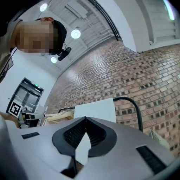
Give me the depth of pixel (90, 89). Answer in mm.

1060mm

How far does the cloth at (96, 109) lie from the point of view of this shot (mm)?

410mm

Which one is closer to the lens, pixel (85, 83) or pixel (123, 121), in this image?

Pixel (123, 121)

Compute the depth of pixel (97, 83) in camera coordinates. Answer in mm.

1035mm

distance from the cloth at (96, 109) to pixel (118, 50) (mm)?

1723mm

